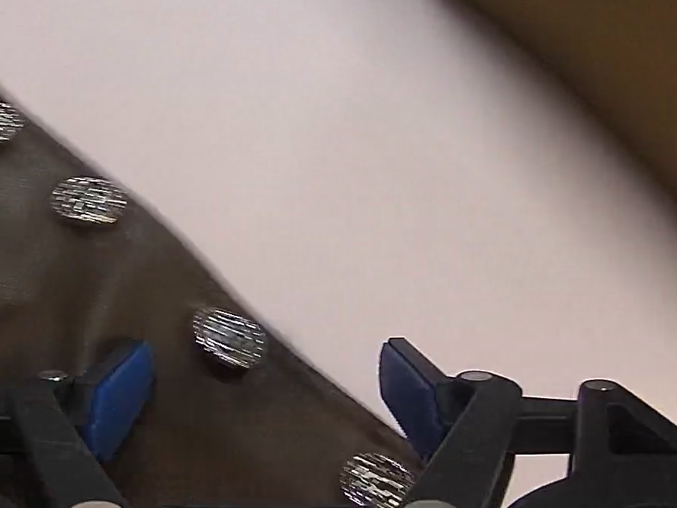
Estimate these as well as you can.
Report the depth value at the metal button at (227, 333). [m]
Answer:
about 0.187 m
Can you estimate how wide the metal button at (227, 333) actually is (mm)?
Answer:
about 17 mm
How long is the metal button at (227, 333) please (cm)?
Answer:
about 2.6 cm
